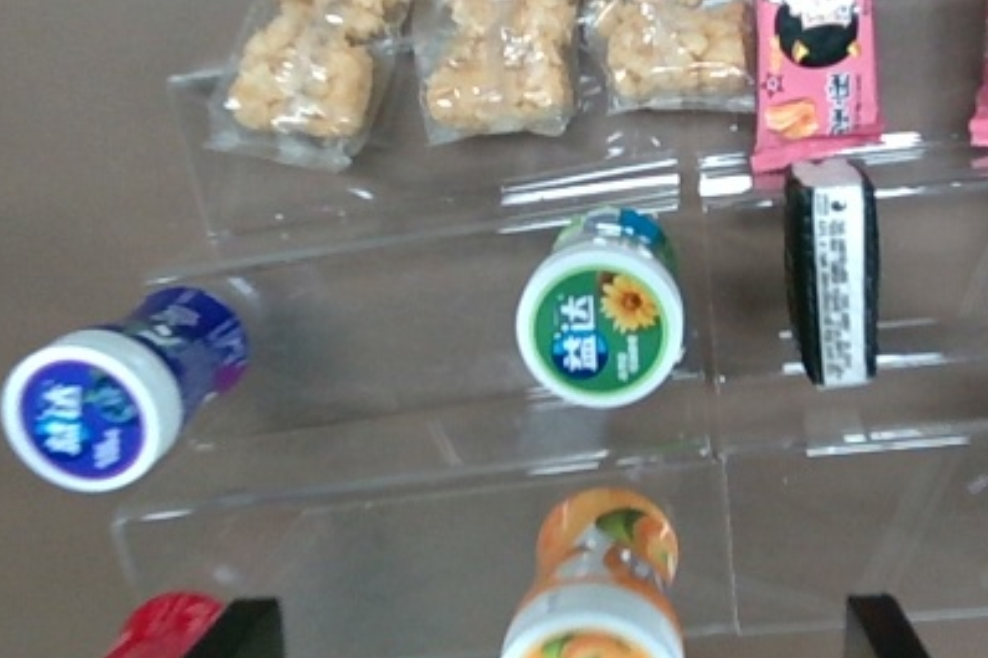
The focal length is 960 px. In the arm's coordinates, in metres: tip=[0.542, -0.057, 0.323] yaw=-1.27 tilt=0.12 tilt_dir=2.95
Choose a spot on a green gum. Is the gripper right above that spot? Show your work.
Green gum: at (601, 314)
Spot straight below the gripper: (634, 322)
Offset right in the picture: about -0.011 m
Offset up in the picture: about 0.004 m
Picture right, in the arm's axes = (cos(yaw), sin(yaw)) = (cos(-1.27), sin(-1.27)) = (0.296, -0.955)
Picture up, in the arm's axes = (-sin(yaw), cos(yaw)) = (0.955, 0.296)
Move = offset right * picture right + offset up * picture up = -0.011 * (0.296, -0.955) + 0.004 * (0.955, 0.296) = (0.001, 0.012) m
Goal = tip + move = (0.542, -0.057) + (0.001, 0.012) = (0.543, -0.045) m
Distance to move = sqrt(0.001^2 + 0.012^2) = 0.012 m
Lined up (within 0.02 m)? 0.012 < 0.02, so yes
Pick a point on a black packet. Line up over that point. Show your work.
Black packet: at (832, 271)
Spot straight below the gripper: (634, 322)
Offset right in the picture: about 0.068 m
Offset up in the picture: about 0.010 m
Picture right, in the arm's axes = (cos(yaw), sin(yaw)) = (cos(-1.27), sin(-1.27)) = (0.296, -0.955)
Picture up, in the arm's axes = (-sin(yaw), cos(yaw)) = (0.955, 0.296)
Move = offset right * picture right + offset up * picture up = 0.068 * (0.296, -0.955) + 0.010 * (0.955, 0.296) = (0.030, -0.062) m
Goal = tip + move = (0.542, -0.057) + (0.030, -0.062) = (0.572, -0.119) m
Distance to move = sqrt(0.030^2 + (-0.062)^2) = 0.069 m
Already lined up (within 0.02 m)? 0.069 >= 0.02, so no
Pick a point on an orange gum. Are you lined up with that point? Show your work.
Orange gum: at (592, 649)
Spot straight below the gripper: (634, 322)
Offset right in the picture: about -0.010 m
Offset up in the picture: about -0.080 m
Picture right, in the arm's axes = (cos(yaw), sin(yaw)) = (cos(-1.27), sin(-1.27)) = (0.296, -0.955)
Picture up, in the arm's axes = (-sin(yaw), cos(yaw)) = (0.955, 0.296)
Move = offset right * picture right + offset up * picture up = -0.010 * (0.296, -0.955) + (-0.080) * (0.955, 0.296) = (-0.079, -0.014) m
Goal = tip + move = (0.542, -0.057) + (-0.079, -0.014) = (0.463, -0.071) m
Distance to move = sqrt((-0.079)^2 + (-0.014)^2) = 0.080 m
Lined up (within 0.02 m)? 0.080 >= 0.02, so no
